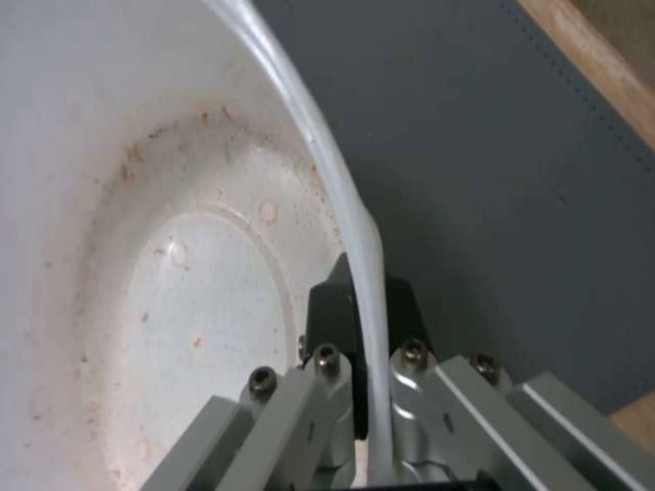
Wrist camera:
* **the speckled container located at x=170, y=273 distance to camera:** 182 mm
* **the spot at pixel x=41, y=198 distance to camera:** 169 mm
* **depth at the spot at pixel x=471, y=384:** 76 mm
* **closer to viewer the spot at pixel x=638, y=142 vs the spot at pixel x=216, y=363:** the spot at pixel x=638, y=142
